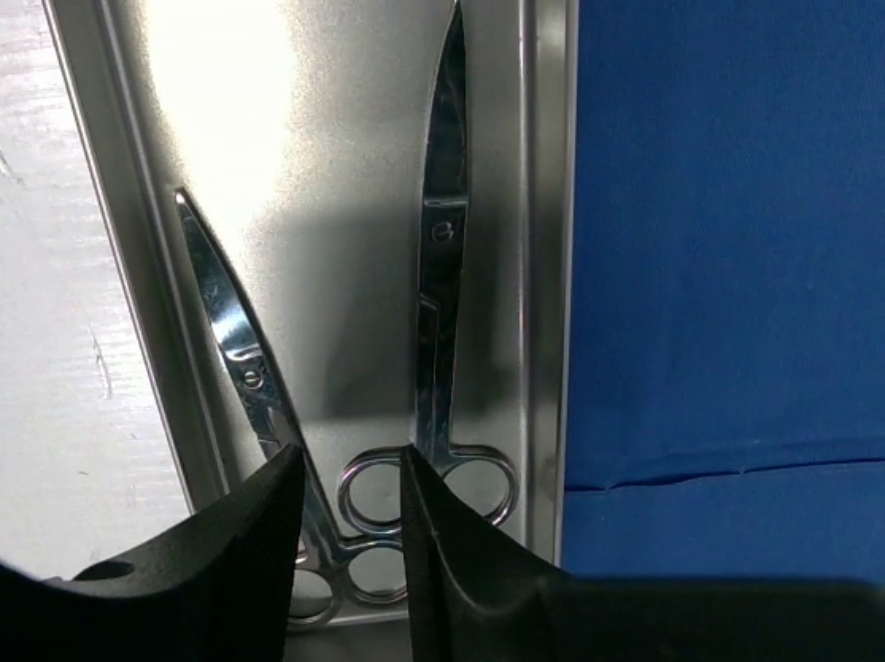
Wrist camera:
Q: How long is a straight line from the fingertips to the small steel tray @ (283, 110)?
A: Looks like 0.080m.
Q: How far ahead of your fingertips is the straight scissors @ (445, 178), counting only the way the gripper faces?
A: About 0.046m along the axis.
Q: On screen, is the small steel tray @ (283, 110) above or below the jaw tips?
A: The small steel tray @ (283, 110) appears above the jaw tips in the photo.
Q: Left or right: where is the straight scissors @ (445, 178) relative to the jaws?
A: I'm going with right.
